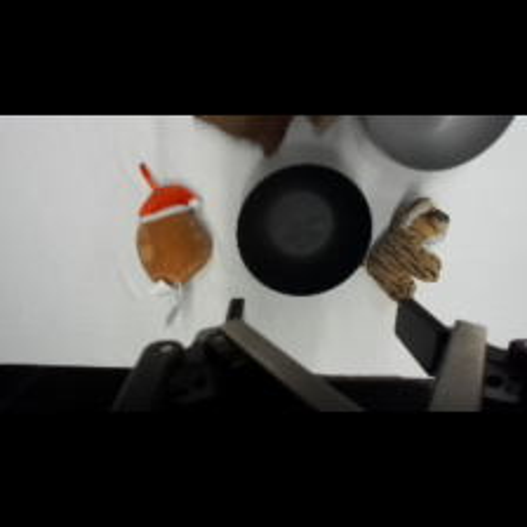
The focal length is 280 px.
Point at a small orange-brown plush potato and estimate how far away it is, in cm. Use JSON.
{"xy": [172, 245], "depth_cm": 36.3}
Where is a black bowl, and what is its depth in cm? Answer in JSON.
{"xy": [304, 229], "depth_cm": 42.6}
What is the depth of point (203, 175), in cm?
40.6
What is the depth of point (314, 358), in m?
0.507
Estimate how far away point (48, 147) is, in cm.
39.8
